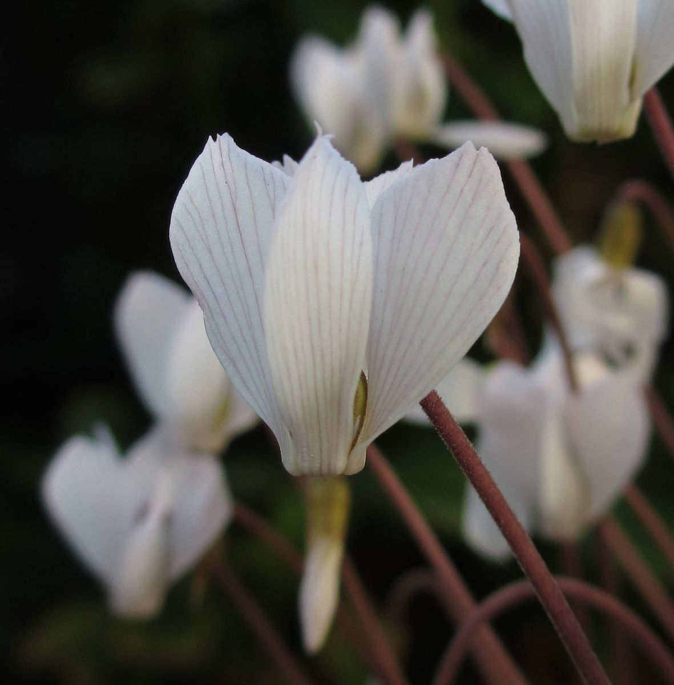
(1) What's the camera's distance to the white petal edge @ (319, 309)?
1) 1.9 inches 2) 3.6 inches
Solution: 2) 3.6 inches
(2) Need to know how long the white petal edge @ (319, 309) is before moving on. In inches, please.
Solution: 0.8 inches
